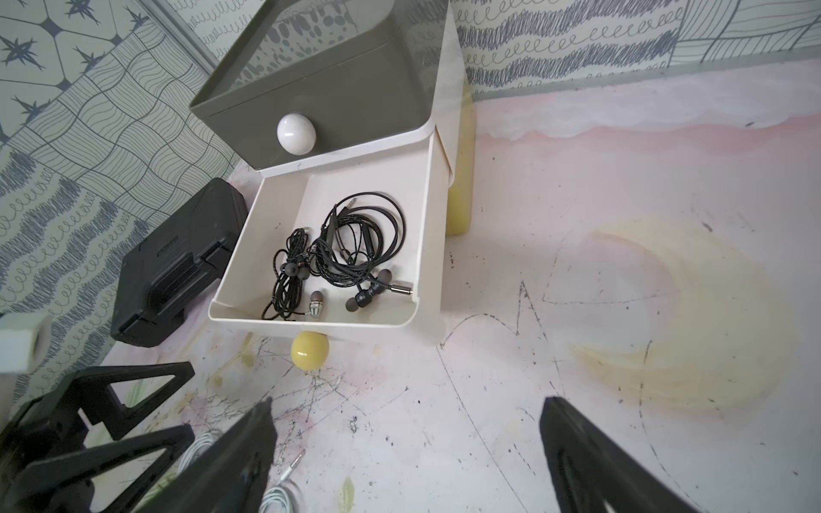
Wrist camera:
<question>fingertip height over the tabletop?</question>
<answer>around 0.181 meters</answer>
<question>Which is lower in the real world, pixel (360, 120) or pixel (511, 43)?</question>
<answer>pixel (511, 43)</answer>
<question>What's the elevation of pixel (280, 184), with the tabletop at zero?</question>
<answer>around 0.115 meters</answer>
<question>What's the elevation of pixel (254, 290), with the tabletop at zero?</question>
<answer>around 0.096 meters</answer>
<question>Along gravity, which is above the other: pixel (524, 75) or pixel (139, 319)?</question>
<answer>pixel (139, 319)</answer>
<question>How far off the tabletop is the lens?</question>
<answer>around 0.281 meters</answer>
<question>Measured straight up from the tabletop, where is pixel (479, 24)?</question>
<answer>around 0.080 meters</answer>
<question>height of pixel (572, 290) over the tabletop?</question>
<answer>around 0.000 meters</answer>
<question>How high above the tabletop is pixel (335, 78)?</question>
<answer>around 0.199 meters</answer>
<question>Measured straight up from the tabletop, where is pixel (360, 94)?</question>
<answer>around 0.184 meters</answer>
